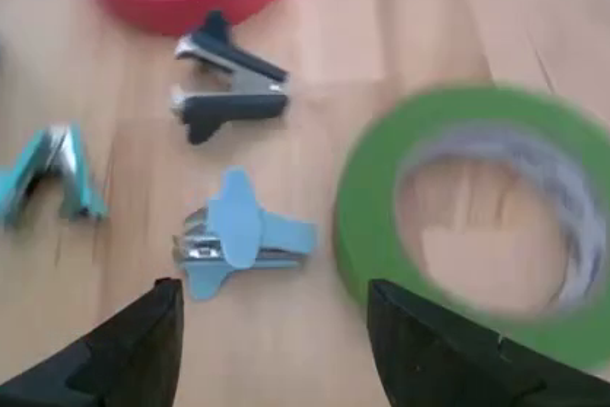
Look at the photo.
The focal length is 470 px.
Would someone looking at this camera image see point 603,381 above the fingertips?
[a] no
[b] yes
[a] no
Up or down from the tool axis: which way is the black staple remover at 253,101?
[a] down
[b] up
[b] up
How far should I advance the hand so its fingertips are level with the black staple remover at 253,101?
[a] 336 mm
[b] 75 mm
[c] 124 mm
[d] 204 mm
[c] 124 mm
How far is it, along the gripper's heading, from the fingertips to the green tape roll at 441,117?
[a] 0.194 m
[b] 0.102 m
[b] 0.102 m
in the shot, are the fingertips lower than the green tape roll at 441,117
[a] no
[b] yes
[b] yes
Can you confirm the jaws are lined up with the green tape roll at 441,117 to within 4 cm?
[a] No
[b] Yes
[a] No
